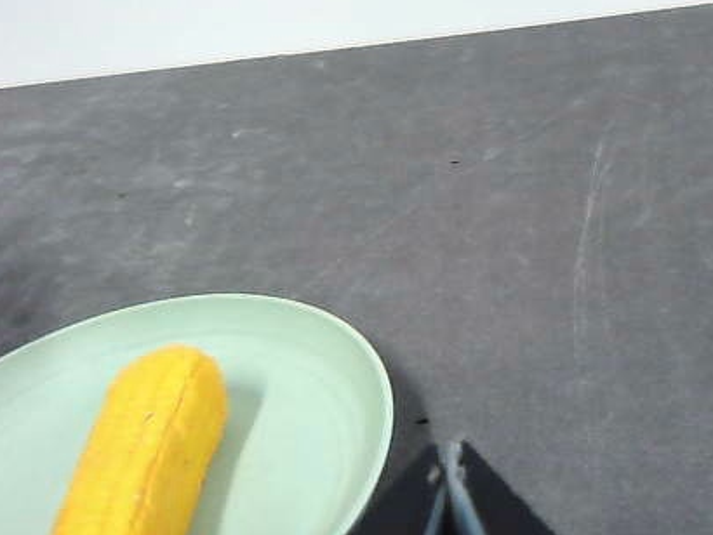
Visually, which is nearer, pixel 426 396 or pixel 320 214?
pixel 426 396

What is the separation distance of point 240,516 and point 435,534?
0.634ft

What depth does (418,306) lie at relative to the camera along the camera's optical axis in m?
0.381

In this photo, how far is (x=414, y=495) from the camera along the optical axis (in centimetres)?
10.6

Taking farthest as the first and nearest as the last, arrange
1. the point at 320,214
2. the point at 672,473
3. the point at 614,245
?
the point at 320,214
the point at 614,245
the point at 672,473

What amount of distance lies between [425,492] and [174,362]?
0.216 m

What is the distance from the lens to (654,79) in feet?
1.890

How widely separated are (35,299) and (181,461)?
22.2 centimetres

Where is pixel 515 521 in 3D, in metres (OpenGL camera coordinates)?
(0.020, -0.033, -0.097)

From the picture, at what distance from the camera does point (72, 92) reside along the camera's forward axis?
0.809 metres

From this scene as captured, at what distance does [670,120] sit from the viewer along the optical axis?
20.07 inches

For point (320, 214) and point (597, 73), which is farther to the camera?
point (597, 73)

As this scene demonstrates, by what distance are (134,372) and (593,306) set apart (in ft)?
0.651

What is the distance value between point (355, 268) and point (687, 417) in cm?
19.7

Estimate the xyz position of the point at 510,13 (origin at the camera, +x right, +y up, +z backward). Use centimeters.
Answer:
(14.7, 24.2, -75.0)

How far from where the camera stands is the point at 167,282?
0.449 metres

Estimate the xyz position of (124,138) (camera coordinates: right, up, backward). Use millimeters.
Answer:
(-185, 103, -668)

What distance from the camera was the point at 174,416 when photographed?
0.933ft

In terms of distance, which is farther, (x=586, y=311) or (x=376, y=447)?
(x=586, y=311)

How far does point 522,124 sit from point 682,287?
229 millimetres

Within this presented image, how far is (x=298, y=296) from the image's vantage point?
41.1cm

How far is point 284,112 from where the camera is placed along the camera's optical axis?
656 mm

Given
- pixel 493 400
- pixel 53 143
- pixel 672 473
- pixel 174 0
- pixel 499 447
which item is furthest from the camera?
pixel 174 0
